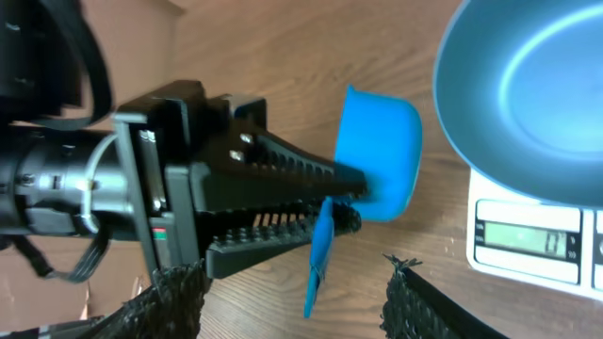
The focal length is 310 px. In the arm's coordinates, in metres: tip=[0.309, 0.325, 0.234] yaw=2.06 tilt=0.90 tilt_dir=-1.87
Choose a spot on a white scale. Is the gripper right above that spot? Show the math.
White scale: pixel (534, 240)
Going straight down, the gripper lands at: (474, 240)
Offset right in the image ≈ 0.042 m
Offset up in the image ≈ 0.003 m
Image right, in the arm's axes = (cos(yaw), sin(yaw)) = (cos(2.06), sin(2.06)) = (-0.470, 0.883)
Image up, in the arm's axes = (-sin(yaw), cos(yaw)) = (-0.883, -0.470)
Move = offset right × image right + offset up × image up = 0.042 × (-0.470, 0.883) + 0.003 × (-0.883, -0.470) = (-0.022, 0.036) m
Goal = tip + move = (0.309, 0.325) + (-0.022, 0.036) = (0.287, 0.361) m
Length of the move = √((-0.022)² + 0.036²) = 0.042 m
Lined up (within 0.02 m)? 0.042 ≥ 0.02, so no
